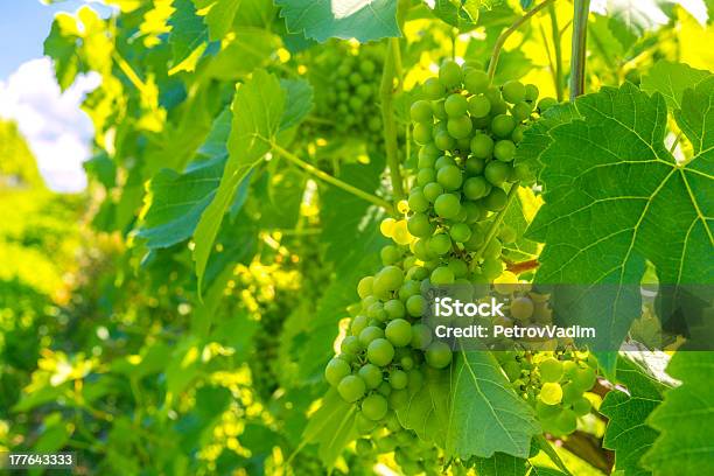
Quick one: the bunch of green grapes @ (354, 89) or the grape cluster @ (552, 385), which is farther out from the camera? The bunch of green grapes
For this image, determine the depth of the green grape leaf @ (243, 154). About 73.8 cm
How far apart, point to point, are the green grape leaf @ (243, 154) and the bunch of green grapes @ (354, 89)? About 22.2 cm
